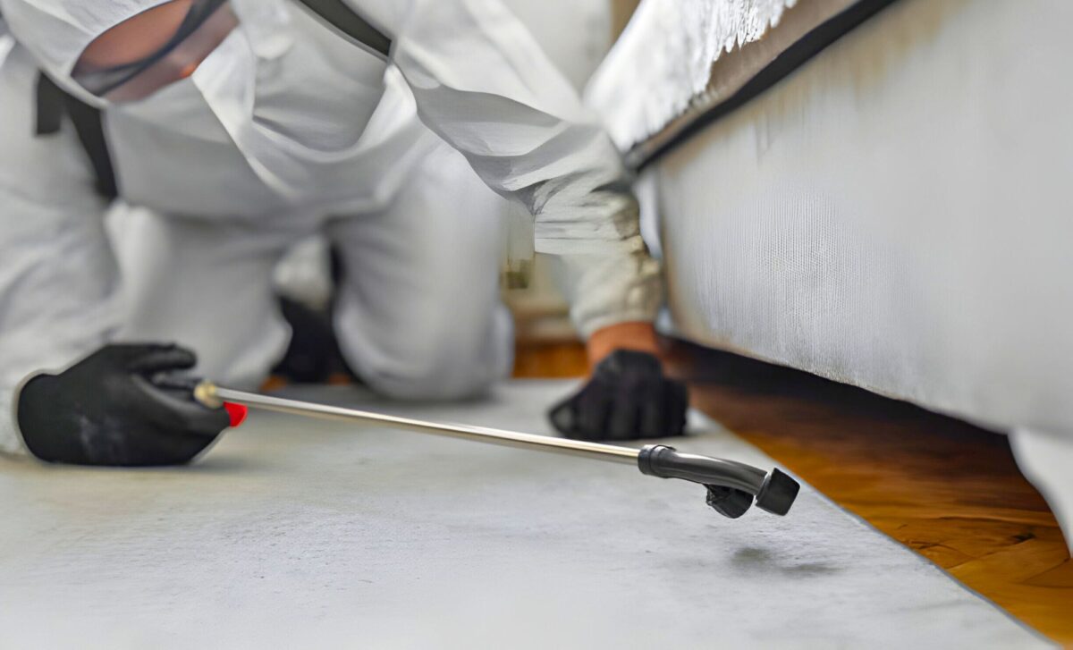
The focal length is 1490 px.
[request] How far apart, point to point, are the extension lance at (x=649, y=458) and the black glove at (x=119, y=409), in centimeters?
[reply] About 35.8 cm.
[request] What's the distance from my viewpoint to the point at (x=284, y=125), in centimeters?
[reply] 79.8 cm.
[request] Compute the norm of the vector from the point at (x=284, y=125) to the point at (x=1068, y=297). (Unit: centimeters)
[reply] 41.2 cm
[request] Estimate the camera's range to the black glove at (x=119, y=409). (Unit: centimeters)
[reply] Looks like 92.2 cm.
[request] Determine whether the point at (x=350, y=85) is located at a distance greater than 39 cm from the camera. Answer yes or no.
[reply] yes
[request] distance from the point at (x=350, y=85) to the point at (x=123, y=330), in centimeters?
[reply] roughly 40.7 cm
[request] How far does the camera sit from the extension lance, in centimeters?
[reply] Its depth is about 75.3 cm.
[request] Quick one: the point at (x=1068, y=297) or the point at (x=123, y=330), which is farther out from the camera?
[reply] The point at (x=123, y=330), by depth.
